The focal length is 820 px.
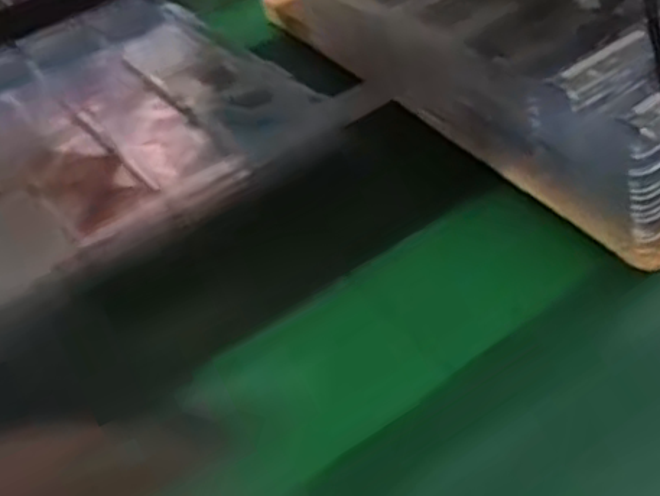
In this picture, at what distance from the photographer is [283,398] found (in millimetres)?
515

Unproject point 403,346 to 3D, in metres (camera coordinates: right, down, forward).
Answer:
(0.047, 0.061, 0.522)

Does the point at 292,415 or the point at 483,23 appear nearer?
the point at 292,415

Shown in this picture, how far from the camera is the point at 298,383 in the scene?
0.520 m

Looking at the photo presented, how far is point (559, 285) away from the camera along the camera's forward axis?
518 millimetres

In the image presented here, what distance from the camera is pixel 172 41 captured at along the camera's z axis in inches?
33.30

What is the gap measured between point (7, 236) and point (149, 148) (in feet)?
0.425

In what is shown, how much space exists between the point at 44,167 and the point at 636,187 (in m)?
0.497

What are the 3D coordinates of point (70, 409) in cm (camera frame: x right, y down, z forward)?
(-14.9, 9.6, 54.5)

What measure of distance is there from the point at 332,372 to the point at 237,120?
0.957 feet

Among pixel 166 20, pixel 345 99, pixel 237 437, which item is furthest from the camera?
pixel 166 20

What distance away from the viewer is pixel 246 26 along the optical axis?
984 millimetres

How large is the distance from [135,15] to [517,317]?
582 mm

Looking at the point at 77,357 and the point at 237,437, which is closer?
the point at 237,437

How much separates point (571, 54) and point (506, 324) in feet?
0.643

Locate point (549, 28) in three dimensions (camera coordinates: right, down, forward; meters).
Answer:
(0.158, -0.160, 0.577)

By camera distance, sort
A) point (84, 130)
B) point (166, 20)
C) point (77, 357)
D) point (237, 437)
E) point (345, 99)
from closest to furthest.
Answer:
1. point (237, 437)
2. point (77, 357)
3. point (345, 99)
4. point (84, 130)
5. point (166, 20)

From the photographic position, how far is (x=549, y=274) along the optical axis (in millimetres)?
526

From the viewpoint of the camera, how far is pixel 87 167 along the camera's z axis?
0.736m

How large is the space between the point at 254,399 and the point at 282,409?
0.064 ft

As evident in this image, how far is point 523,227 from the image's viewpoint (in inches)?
22.33

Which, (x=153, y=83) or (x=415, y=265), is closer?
(x=415, y=265)

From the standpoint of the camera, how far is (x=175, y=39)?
2.769 ft
